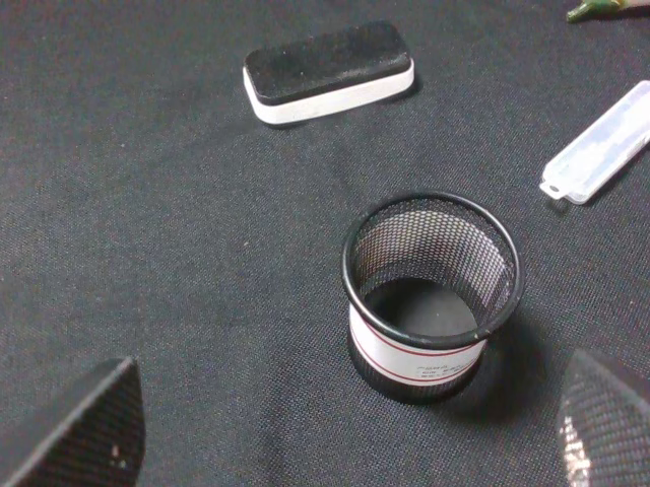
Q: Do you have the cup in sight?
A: yep
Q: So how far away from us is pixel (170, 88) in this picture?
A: around 496 millimetres
